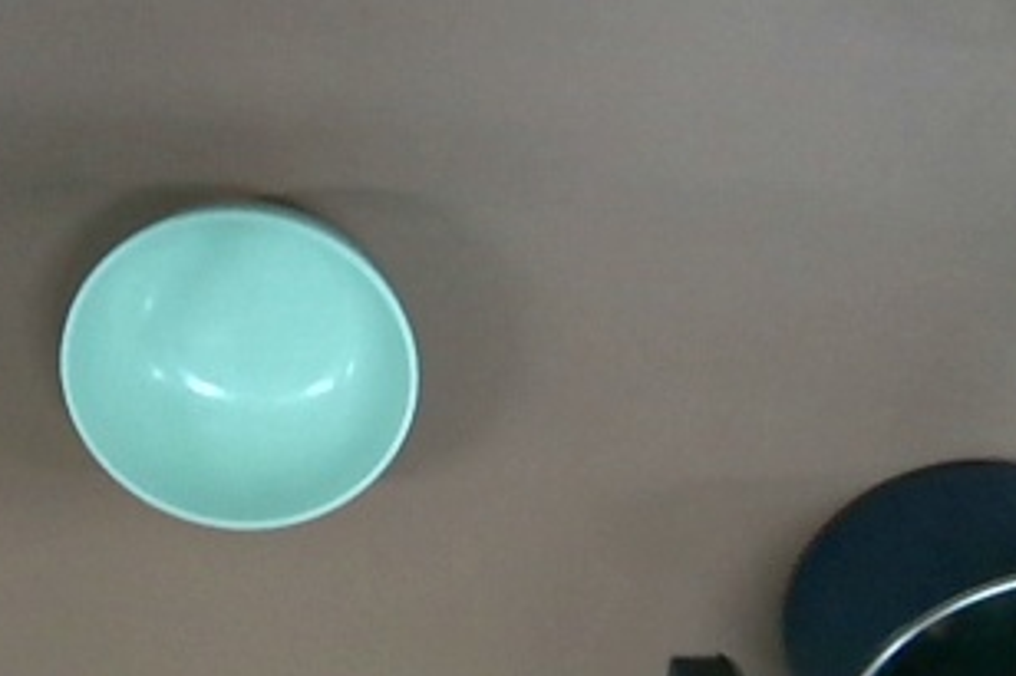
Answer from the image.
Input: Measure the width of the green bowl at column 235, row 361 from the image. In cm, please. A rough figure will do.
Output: approximately 14 cm
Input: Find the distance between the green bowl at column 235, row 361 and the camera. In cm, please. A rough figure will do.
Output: approximately 53 cm
